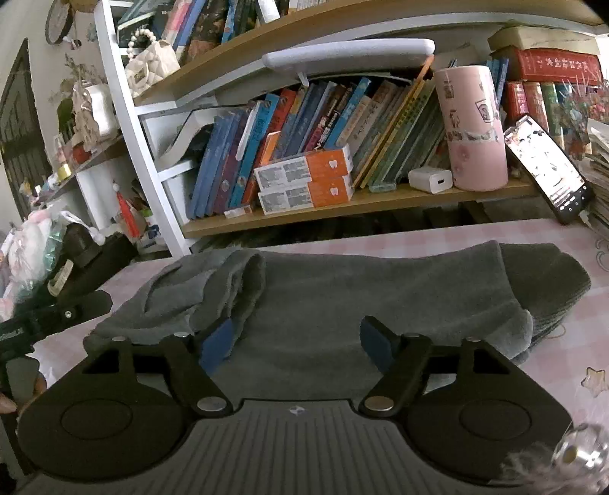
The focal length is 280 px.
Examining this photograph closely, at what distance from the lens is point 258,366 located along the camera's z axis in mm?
215

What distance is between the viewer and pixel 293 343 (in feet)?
0.732

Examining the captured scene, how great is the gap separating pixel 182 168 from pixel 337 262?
0.428 metres

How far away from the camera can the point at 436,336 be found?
0.541ft

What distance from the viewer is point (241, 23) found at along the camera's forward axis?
0.360 metres

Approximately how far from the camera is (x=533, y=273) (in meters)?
0.153

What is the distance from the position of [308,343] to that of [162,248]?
57.3cm

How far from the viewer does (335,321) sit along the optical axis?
0.757ft

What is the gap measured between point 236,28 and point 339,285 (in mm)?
454

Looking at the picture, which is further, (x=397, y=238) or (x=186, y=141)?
(x=186, y=141)

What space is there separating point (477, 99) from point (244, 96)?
52.6 cm

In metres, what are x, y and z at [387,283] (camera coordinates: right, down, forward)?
(0.081, 0.026, 0.241)

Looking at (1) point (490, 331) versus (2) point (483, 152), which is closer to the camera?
(1) point (490, 331)

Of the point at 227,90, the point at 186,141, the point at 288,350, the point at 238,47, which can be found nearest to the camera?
the point at 288,350

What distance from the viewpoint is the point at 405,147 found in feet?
1.270

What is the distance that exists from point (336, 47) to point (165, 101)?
40.6cm

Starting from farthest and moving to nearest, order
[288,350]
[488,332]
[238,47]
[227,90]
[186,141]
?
[227,90], [186,141], [238,47], [288,350], [488,332]

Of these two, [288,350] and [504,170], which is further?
[504,170]

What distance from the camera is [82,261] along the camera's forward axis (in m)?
0.541

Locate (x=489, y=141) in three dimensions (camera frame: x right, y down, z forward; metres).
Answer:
(0.240, -0.138, 0.270)

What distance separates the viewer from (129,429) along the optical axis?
0.138 feet

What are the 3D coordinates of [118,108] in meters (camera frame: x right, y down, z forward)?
(-0.340, -0.280, 0.418)

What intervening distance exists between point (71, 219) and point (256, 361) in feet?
2.172
